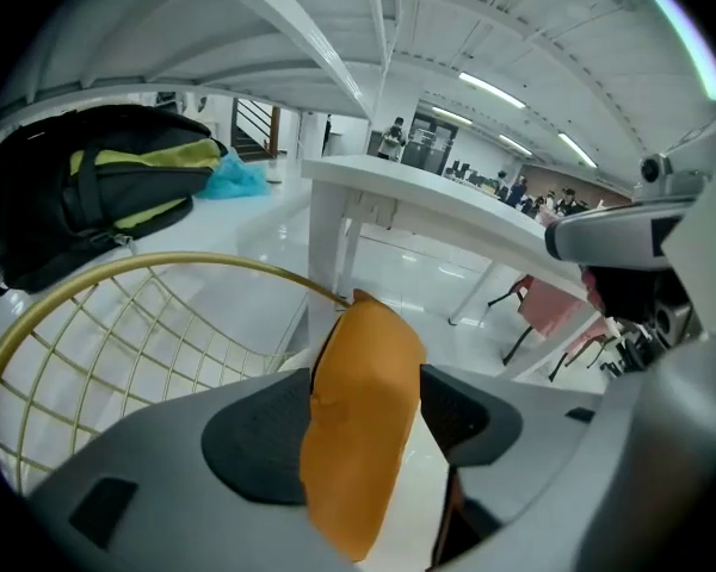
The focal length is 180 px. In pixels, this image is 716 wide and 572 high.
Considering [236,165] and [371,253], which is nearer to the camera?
[236,165]

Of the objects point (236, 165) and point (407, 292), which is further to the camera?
point (407, 292)

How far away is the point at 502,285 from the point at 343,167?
2066 mm

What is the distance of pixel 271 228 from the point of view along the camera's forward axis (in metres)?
0.338

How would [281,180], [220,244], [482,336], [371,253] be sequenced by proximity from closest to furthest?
[220,244] < [281,180] < [482,336] < [371,253]

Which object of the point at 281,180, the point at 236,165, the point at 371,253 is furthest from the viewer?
the point at 371,253

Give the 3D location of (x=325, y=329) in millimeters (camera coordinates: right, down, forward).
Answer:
(-74, 99, 399)

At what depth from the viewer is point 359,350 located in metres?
0.211

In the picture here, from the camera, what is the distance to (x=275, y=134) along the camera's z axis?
8.844ft

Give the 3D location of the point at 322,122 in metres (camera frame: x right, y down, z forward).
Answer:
(-0.299, -1.339, 1.149)

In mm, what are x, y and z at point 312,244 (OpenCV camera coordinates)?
(-75, -67, 284)

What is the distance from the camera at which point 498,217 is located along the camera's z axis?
179 mm

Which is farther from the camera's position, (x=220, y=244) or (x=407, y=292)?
(x=407, y=292)

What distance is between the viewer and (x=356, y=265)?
1.357m

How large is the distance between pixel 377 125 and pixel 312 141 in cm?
333.5

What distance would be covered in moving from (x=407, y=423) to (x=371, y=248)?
152.0 cm

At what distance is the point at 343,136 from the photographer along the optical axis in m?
3.325

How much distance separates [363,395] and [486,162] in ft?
19.196

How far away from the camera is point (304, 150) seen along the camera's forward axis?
1239 mm

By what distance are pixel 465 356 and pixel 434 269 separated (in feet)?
2.798

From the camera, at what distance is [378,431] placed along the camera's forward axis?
16.6cm

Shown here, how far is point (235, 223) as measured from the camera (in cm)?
25.4

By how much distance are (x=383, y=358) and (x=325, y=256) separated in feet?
0.596
